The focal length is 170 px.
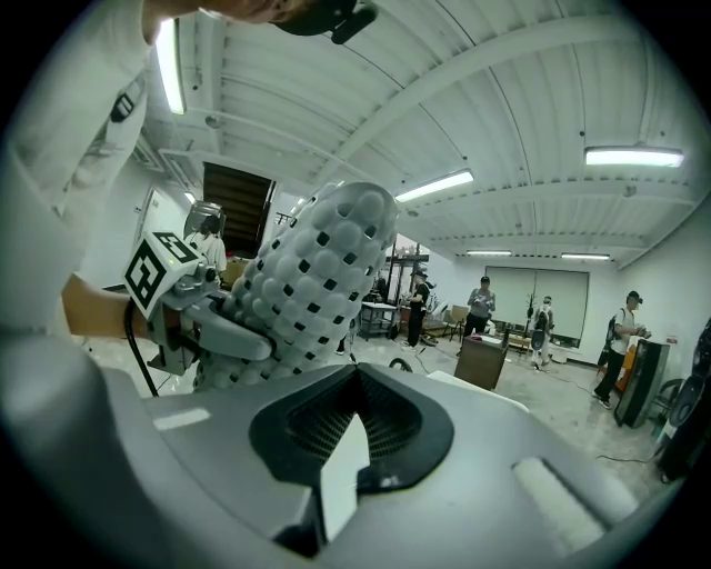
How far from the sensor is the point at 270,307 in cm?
15.5

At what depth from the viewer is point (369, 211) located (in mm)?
122

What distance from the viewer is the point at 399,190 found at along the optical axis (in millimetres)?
2637

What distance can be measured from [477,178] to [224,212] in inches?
177.25

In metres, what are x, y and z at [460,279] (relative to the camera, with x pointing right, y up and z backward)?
(3.343, 0.045, -5.007)

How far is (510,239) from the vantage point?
3.014m

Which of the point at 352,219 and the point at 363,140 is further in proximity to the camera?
the point at 363,140

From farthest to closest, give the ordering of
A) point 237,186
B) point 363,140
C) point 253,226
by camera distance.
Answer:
1. point 253,226
2. point 237,186
3. point 363,140

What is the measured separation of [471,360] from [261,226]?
166.06 inches

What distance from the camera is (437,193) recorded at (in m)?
2.457

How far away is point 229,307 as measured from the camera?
16.9 cm

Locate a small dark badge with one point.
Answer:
[123,108]

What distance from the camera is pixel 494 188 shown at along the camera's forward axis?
1.824m

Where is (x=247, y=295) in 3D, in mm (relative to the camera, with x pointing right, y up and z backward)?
(-119, -15, -162)

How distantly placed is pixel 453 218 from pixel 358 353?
323.2 centimetres

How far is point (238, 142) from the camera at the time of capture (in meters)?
1.704

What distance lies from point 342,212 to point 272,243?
0.085m

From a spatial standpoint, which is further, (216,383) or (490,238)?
(490,238)
